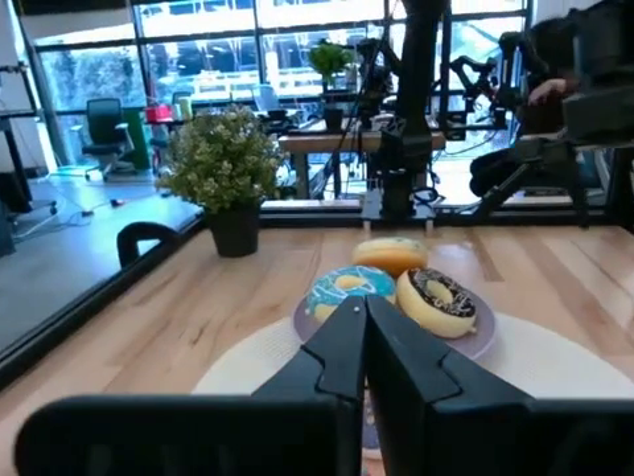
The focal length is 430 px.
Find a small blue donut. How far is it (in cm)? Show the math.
Position in the image: (353, 279)
Edge pixels: (307, 301), (392, 279)
Apparent size = sqrt((392 - 307)**2 + (301 - 279)**2) = 88 px
True size ~ 8.3 cm
Depth = focal length * true size / apparent size = 430 * 8.3 / 88 = 40.6 cm
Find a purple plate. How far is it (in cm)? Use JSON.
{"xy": [473, 344], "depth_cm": 39.4}
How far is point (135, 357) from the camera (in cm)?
41.7
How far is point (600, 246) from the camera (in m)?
0.628
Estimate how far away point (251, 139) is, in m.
0.589
